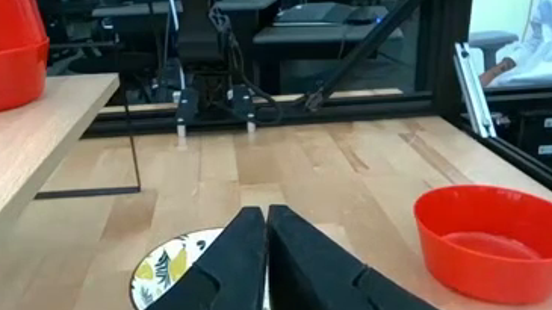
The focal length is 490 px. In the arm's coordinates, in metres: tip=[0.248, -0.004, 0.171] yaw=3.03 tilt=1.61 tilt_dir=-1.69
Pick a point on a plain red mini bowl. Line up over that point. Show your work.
Plain red mini bowl: pixel (504, 239)
Where the gripper would land: below the picture
Gap right in the picture ≈ 0.230 m
Gap up in the picture ≈ 0.282 m
Picture right, in the arm's axes = (cos(yaw), sin(yaw)) = (cos(3.03), sin(3.03)) = (-0.994, 0.111)
Picture up, in the arm's axes = (-sin(yaw), cos(yaw)) = (-0.111, -0.994)
Move = gap right × picture right + gap up × picture up = 0.230 × (-0.994, 0.111) + 0.282 × (-0.111, -0.994) = (-0.260, -0.255) m
New position = tip + move = (0.248, -0.004) + (-0.260, -0.255) = (-0.012, -0.259) m
Distance to move = √((-0.260)² + (-0.255)²) = 0.364 m
Lined up before moving (within 0.02 m)? 0.364 ≥ 0.02, so no
